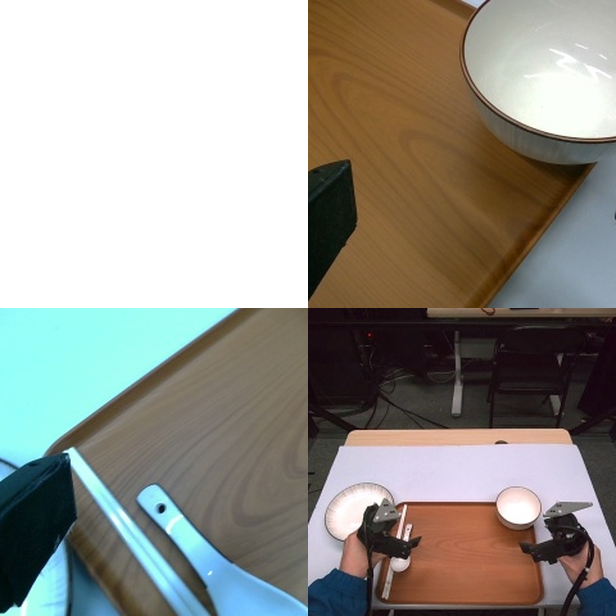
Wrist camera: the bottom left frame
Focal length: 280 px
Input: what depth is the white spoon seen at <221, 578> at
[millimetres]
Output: The depth is 139 millimetres.
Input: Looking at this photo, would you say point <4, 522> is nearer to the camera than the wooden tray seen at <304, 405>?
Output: Yes.
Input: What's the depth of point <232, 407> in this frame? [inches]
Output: Approximately 7.7 inches.
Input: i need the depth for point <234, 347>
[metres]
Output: It's about 0.222 metres away.
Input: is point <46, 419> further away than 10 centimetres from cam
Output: Yes.
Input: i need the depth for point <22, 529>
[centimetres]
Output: Looks like 7.2 centimetres.
